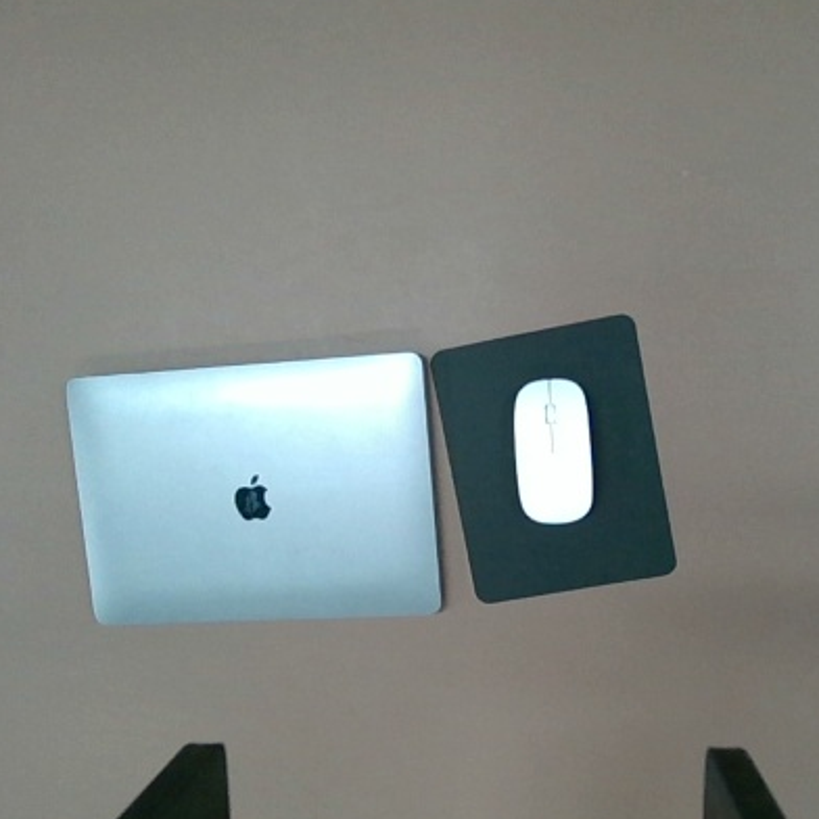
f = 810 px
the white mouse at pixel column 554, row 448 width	5.6 cm
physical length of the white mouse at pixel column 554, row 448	11.1 cm
